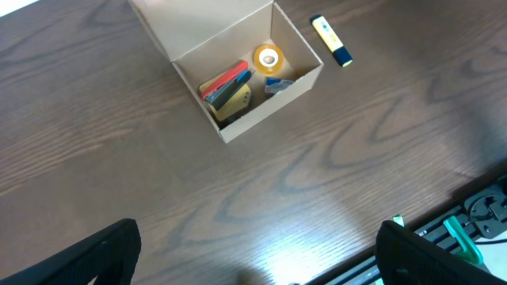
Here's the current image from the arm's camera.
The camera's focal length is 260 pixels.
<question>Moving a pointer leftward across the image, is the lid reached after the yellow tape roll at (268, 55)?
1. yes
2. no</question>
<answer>1</answer>
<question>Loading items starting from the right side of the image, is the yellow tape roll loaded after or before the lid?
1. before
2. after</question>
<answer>1</answer>
